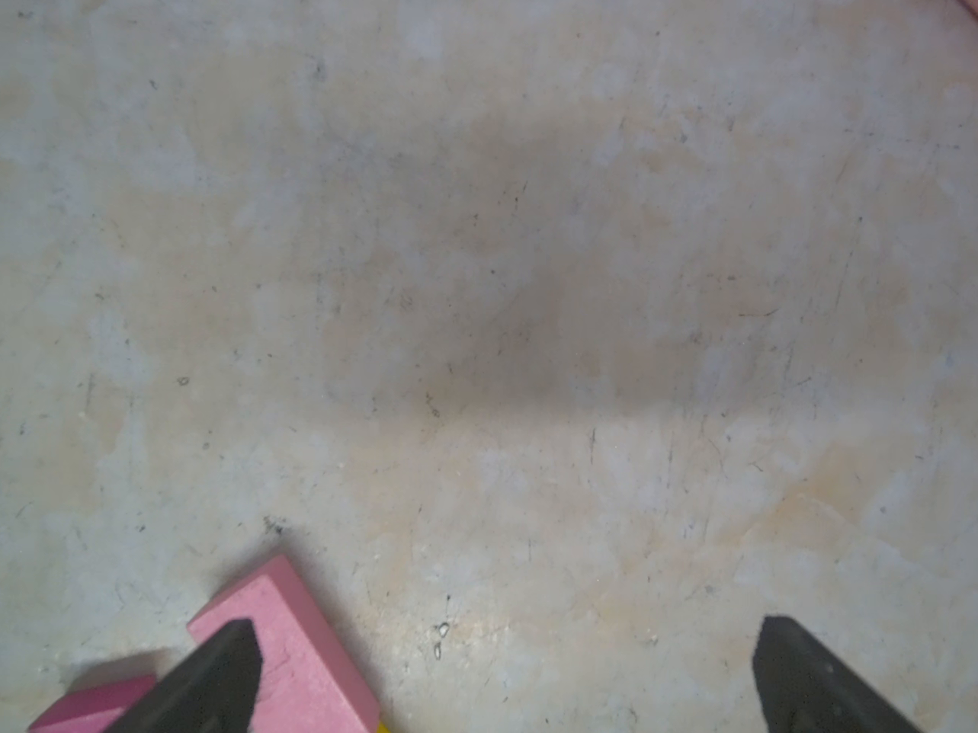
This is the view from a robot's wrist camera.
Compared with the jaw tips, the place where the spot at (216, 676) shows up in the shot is lower.
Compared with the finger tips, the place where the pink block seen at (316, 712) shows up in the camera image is lower.
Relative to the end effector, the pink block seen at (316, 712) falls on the left.
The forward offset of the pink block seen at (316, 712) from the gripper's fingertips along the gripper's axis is 3 cm.
